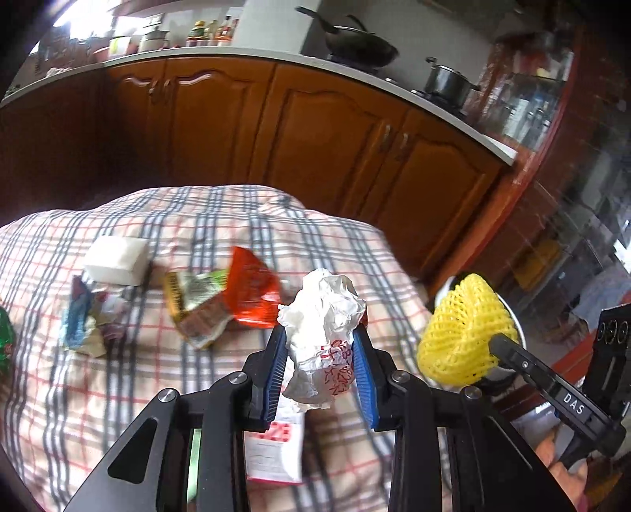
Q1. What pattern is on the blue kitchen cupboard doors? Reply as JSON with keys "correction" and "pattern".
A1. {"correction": "the cupboard doors are brown, not blue", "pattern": "raised arched panels"}

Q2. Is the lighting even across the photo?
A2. No, it is bright at the top left and middle but dark around some edges.

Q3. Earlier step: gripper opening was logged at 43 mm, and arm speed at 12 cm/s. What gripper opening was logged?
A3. 43 mm

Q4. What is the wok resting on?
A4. The wok is on the stove on the kitchen counter.

Q5. Measure the green-and-gold wrapper seen at x=197, y=303 to the orange packet seen at x=251, y=290, straight line.
A5. 2 in

Q6. depth of the green-and-gold wrapper seen at x=197, y=303
A6. 8 in

Q7. camera-to-orange packet seen at x=251, y=290 minus camera-to-surface at x=454, y=371?
A7. 2 in

